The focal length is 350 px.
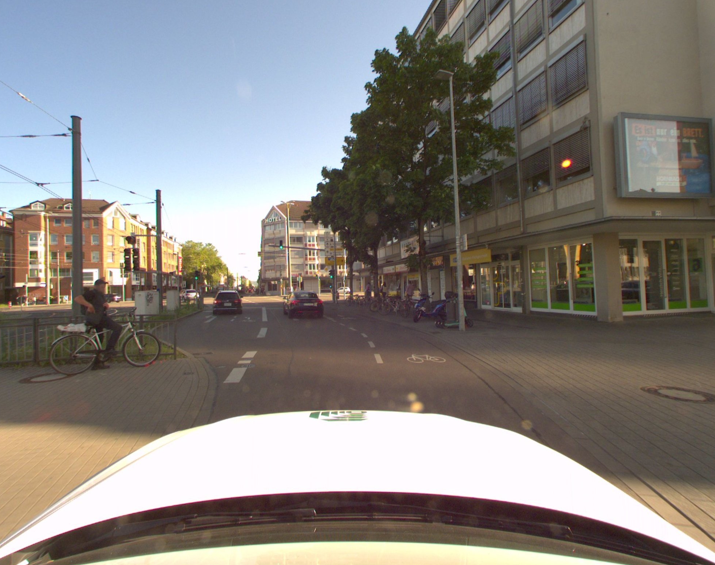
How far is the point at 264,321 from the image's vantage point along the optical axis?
16.3 meters

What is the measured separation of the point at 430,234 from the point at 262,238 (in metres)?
60.1

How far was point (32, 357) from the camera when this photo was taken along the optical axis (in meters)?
6.50

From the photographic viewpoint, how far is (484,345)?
8.82m

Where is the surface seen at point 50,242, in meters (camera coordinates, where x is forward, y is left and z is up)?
(62.25, 57.87, 7.42)

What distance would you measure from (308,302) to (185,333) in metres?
6.37

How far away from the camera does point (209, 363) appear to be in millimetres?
7093

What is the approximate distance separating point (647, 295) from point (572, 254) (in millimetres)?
4056

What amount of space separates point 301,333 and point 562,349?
24.6 feet

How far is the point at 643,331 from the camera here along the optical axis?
1043 cm

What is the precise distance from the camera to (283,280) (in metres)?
75.6

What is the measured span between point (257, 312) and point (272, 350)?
47.9ft

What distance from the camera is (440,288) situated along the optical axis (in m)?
25.5

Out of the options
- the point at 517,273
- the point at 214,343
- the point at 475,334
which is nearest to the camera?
the point at 214,343

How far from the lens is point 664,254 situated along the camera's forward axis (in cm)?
1513

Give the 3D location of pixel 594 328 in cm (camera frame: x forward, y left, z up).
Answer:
(1108, -701, -136)

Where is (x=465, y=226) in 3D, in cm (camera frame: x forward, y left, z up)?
(2071, -609, 318)

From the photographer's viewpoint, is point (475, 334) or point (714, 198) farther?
point (714, 198)

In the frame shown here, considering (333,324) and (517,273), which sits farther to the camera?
(517,273)

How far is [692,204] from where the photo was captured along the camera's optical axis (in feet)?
44.4

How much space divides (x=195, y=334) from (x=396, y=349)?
24.8ft

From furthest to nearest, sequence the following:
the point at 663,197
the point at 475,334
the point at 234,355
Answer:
the point at 663,197, the point at 475,334, the point at 234,355
